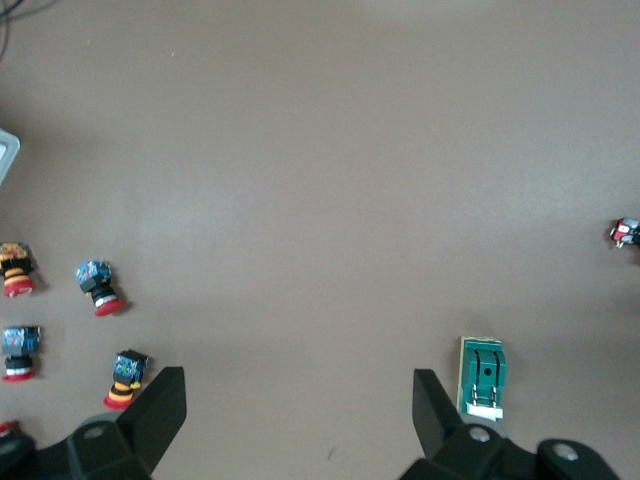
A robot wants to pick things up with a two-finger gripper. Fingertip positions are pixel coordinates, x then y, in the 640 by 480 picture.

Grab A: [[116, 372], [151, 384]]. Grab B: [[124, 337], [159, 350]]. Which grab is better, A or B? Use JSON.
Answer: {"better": "A", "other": "misses"}

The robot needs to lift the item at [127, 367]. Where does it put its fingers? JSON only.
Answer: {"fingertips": [[111, 372], [155, 384]]}

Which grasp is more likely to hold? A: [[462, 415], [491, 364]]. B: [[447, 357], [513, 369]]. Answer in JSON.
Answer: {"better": "B", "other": "finger_hits_object"}

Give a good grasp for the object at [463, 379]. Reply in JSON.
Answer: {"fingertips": [[440, 373], [515, 388]]}

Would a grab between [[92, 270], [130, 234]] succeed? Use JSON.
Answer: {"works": false, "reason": "finger_hits_object"}

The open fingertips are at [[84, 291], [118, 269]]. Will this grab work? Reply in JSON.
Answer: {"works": true}

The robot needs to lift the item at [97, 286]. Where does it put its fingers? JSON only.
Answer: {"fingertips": [[85, 302], [124, 268]]}

